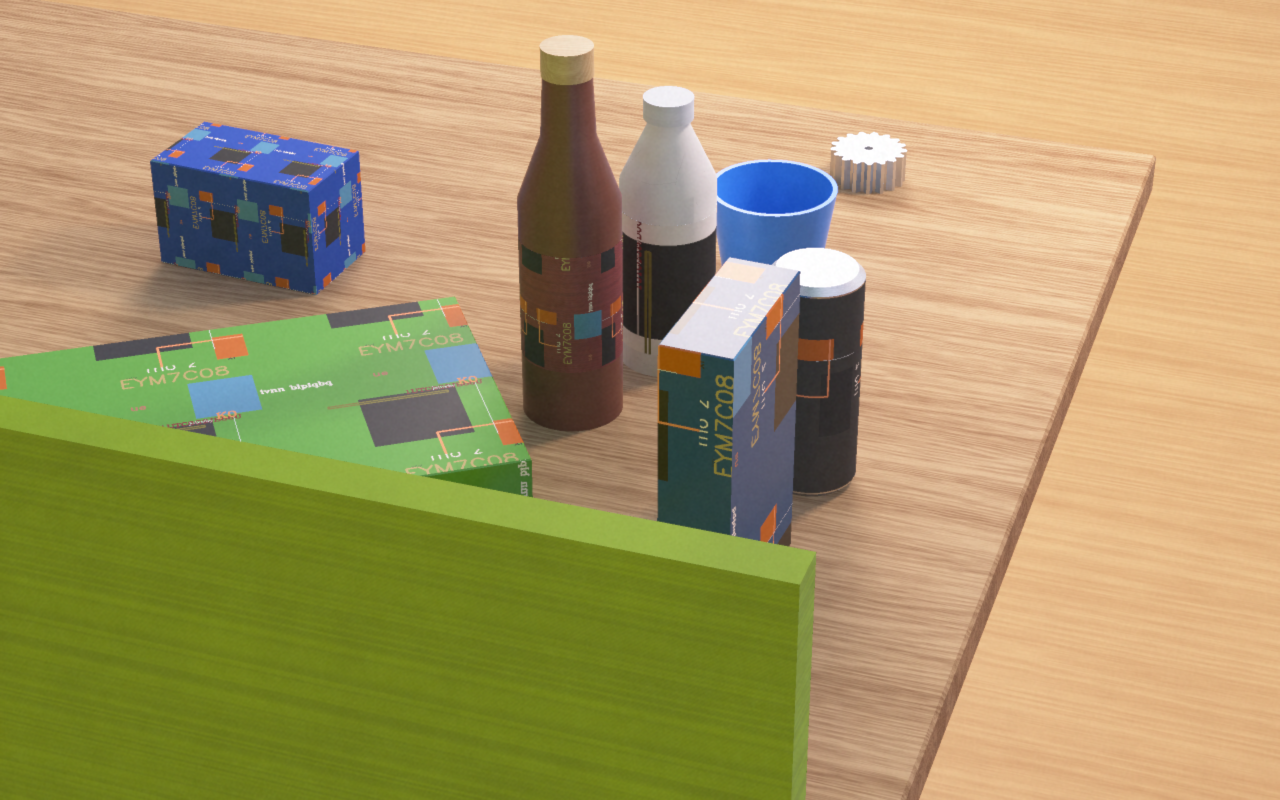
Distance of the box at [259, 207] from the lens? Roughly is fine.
1.6m
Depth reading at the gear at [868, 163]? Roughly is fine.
1.7m
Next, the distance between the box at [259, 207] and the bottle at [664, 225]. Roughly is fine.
0.3m
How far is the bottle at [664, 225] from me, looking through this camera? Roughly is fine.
1.4m
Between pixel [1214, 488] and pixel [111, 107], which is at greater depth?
pixel [1214, 488]
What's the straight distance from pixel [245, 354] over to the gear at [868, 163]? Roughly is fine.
0.5m
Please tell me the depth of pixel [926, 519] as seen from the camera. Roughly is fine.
1.4m
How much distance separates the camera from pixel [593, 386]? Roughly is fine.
1.4m
